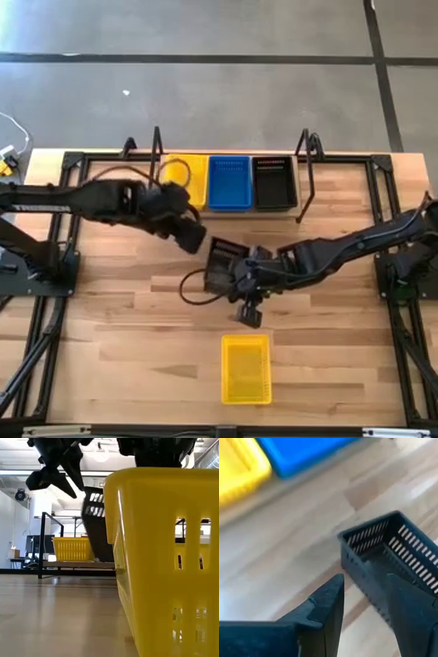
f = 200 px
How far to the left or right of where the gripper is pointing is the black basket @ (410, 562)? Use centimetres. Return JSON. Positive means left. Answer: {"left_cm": -8.2}
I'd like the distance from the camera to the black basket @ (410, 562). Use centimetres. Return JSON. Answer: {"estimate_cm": 30.6}
